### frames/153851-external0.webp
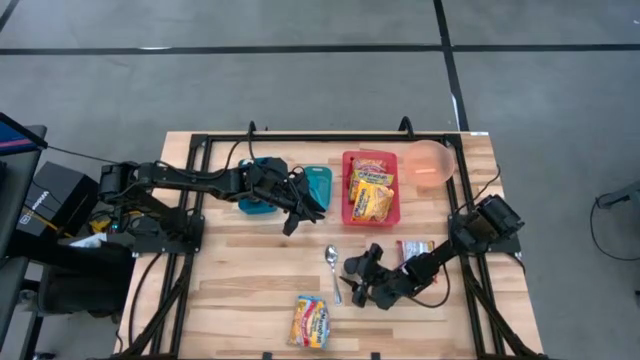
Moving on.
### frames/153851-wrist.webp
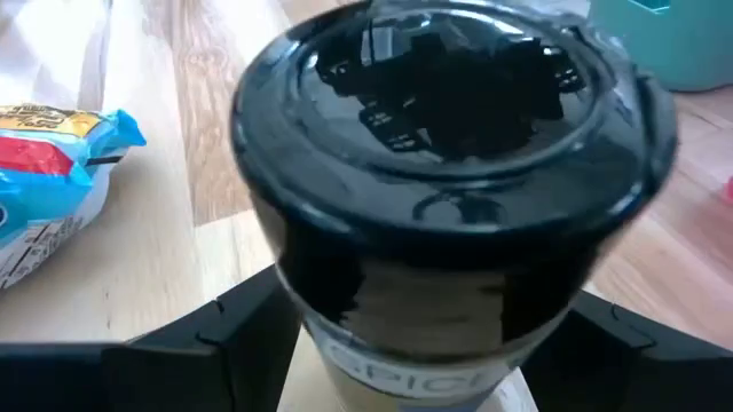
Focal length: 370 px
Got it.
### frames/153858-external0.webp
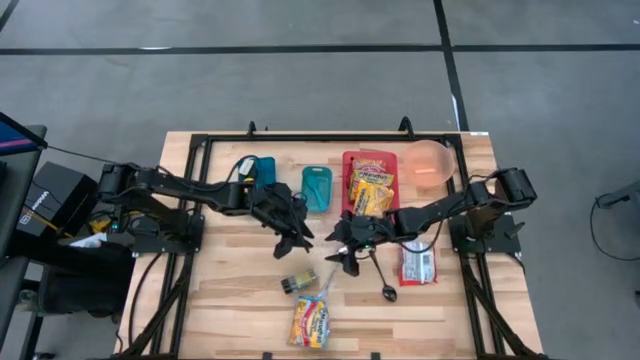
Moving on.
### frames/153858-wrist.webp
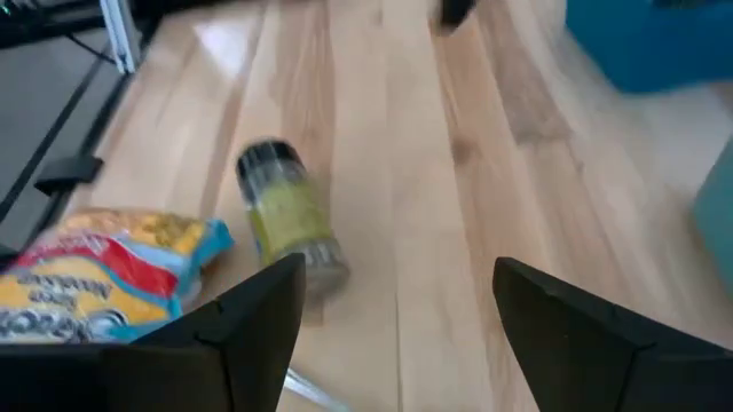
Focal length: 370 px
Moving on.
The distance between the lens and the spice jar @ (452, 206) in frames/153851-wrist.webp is 45 mm.
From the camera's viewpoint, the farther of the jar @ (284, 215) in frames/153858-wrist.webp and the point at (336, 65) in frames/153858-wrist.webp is the point at (336, 65) in frames/153858-wrist.webp.
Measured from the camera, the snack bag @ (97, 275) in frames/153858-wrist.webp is 206 mm away.
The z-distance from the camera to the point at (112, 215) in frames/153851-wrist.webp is 166 mm.
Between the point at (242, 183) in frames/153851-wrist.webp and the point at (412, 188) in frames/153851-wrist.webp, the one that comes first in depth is the point at (412, 188) in frames/153851-wrist.webp.
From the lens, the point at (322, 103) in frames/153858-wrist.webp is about 319 mm away.
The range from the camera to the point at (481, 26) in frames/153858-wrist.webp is 335 mm.
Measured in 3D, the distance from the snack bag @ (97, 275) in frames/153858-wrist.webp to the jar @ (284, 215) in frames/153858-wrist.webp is 109 mm.
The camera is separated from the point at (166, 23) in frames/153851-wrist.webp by 295 mm.
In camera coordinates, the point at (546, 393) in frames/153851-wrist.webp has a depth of 81 mm.
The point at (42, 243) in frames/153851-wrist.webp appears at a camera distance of 129 mm.
